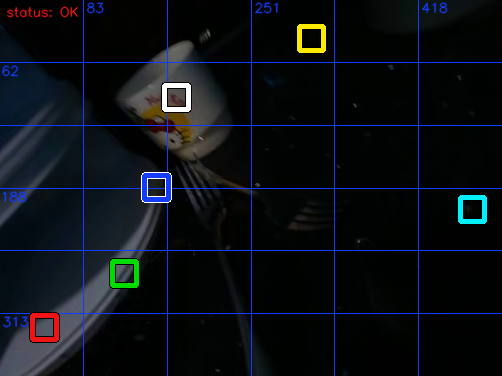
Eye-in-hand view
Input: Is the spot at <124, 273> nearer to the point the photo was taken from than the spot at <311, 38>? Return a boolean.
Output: True
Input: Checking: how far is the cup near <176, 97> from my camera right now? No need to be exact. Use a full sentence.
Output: In camera coordinates, the cup near <176, 97> has a depth of 24 cm.
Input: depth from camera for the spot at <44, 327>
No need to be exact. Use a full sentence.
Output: In camera coordinates, the spot at <44, 327> has a depth of 22 cm.
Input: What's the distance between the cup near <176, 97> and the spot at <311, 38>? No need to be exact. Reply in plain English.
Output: Straight-line distance, the cup near <176, 97> to the spot at <311, 38>: 16 cm.
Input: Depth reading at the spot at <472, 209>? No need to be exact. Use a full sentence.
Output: From where the picture was taken, the spot at <472, 209> is about 15 cm away.
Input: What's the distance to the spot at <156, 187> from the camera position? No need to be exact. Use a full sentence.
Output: The estimated depth of the spot at <156, 187> from the camera is 26 cm.
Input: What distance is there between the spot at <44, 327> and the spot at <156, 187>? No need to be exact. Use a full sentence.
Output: The 3D distance between the spot at <44, 327> and the spot at <156, 187> comes to 13 cm.
